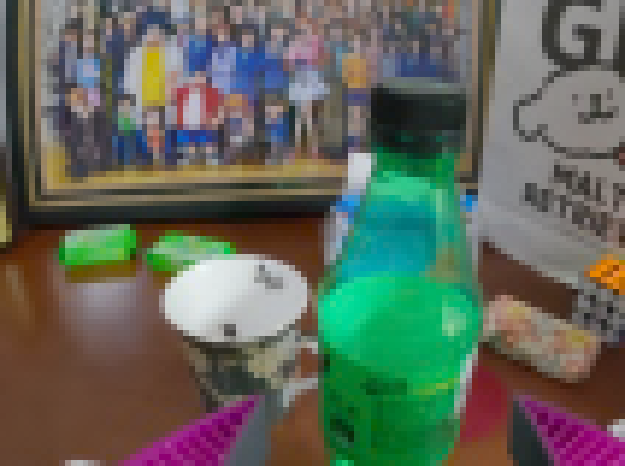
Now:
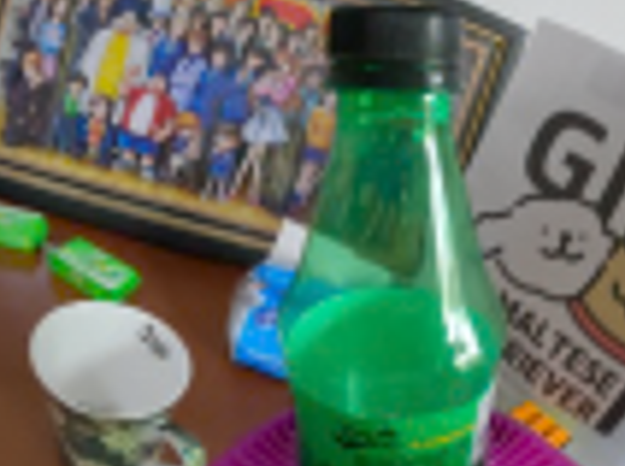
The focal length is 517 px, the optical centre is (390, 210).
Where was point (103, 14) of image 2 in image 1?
[129, 36]
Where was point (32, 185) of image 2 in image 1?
[109, 205]
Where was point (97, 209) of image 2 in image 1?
[176, 205]
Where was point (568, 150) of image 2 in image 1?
[575, 23]
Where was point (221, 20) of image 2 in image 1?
[238, 7]
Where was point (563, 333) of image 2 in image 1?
[619, 184]
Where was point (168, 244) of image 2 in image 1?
[250, 216]
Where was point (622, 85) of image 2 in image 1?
out of view
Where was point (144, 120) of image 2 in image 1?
[196, 114]
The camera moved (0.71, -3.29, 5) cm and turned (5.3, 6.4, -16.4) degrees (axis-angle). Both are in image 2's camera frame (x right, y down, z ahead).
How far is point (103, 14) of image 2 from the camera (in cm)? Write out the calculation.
Same point in image 1: (129, 36)
Lens distortion: too large to triangulate
Depth ≈ 45.1 cm
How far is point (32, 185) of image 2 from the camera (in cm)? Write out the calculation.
Same point in image 1: (109, 205)
Lens distortion: too large to triangulate
Depth ≈ 45.9 cm
